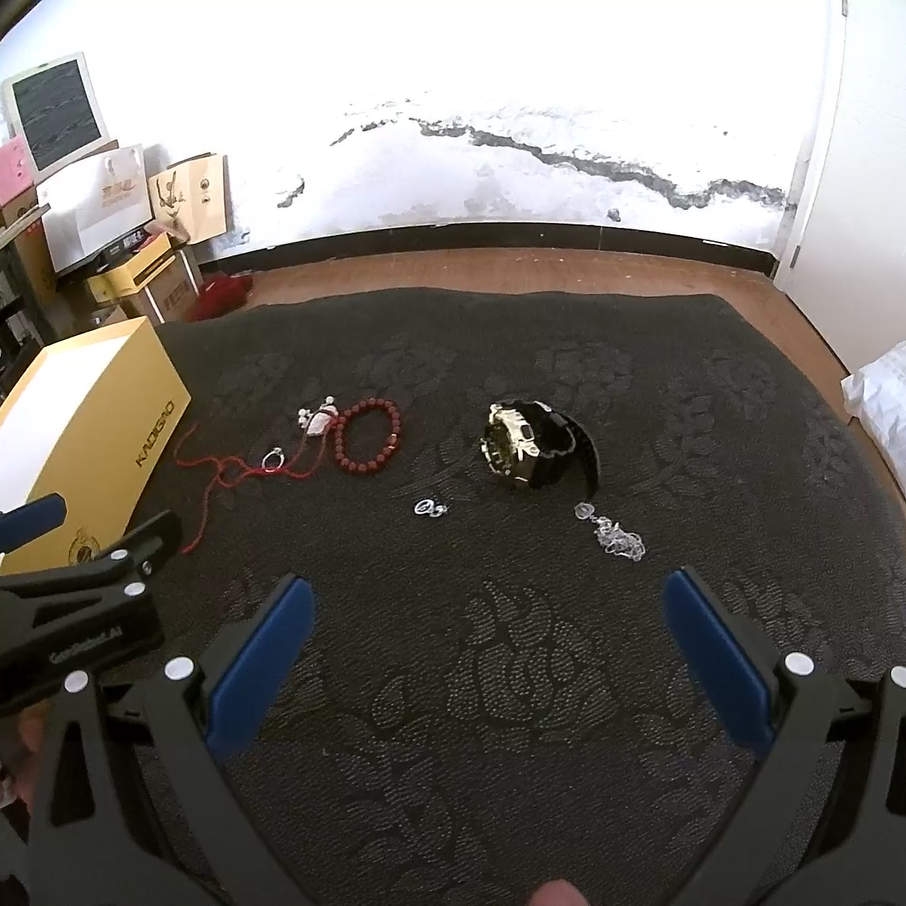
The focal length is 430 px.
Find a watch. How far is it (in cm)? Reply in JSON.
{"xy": [529, 444], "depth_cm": 26.4}
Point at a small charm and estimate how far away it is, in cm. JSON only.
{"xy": [424, 507], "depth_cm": 28.0}
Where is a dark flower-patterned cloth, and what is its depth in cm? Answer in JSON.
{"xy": [490, 718], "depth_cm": 19.7}
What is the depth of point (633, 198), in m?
1.30
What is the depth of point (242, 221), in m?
1.30
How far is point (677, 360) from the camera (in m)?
0.38
